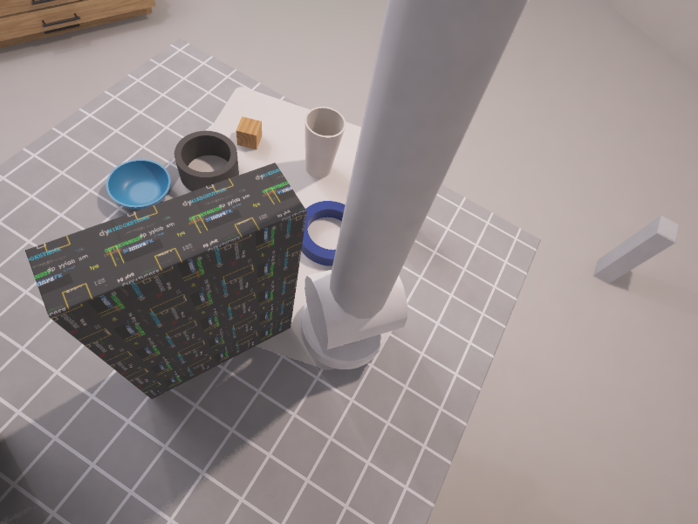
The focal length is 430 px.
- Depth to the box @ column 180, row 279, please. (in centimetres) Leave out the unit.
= 34.7
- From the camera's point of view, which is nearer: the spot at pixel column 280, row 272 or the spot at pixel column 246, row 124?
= spot at pixel column 280, row 272
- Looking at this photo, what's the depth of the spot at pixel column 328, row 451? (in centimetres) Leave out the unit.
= 56.3
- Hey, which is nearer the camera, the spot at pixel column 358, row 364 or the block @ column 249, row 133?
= spot at pixel column 358, row 364
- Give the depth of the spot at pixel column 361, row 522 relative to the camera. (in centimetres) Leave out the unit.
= 53.2
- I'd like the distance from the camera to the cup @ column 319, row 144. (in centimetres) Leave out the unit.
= 68.1
